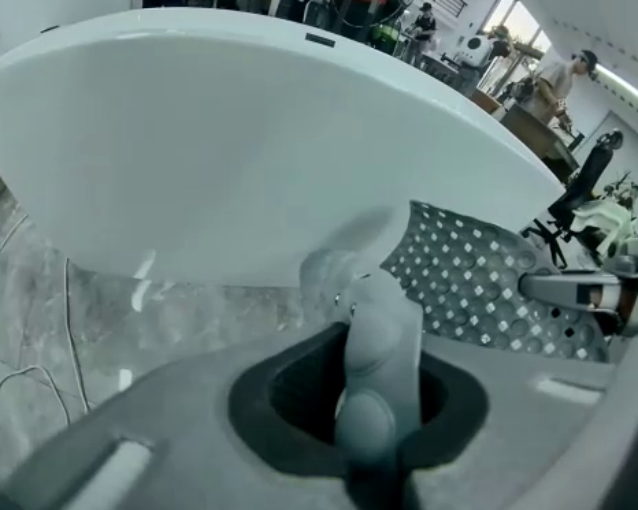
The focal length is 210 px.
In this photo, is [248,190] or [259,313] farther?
[259,313]

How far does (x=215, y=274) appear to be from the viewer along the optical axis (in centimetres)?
52.0

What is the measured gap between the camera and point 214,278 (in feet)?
1.757

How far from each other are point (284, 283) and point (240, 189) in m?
0.331

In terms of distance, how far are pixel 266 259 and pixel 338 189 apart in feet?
0.814

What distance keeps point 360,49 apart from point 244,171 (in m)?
0.702

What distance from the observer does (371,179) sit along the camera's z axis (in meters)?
0.320

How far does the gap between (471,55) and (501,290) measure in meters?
2.993

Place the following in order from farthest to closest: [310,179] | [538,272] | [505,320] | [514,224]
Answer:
[514,224] → [310,179] → [505,320] → [538,272]

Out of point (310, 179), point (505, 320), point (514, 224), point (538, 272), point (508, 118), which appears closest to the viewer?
point (538, 272)

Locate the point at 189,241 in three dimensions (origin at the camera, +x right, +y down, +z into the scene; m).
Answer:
(-0.273, -0.022, 0.412)

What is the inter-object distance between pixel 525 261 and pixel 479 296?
0.227 feet

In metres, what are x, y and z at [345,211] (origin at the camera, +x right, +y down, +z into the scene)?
(0.050, -0.083, 0.384)

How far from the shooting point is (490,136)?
21.5 centimetres

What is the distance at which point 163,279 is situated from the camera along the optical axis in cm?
52.3

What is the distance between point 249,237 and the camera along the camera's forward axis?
1.384ft

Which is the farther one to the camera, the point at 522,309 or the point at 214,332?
the point at 214,332

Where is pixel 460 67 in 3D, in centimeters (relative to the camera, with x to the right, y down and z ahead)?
(172.5, -233.8, 157.9)

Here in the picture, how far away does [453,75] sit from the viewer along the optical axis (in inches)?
77.11

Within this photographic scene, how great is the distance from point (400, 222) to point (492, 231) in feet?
0.733

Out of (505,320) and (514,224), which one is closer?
(505,320)

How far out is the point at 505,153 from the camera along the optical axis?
237 mm

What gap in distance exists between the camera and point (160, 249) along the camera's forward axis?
42.4 cm
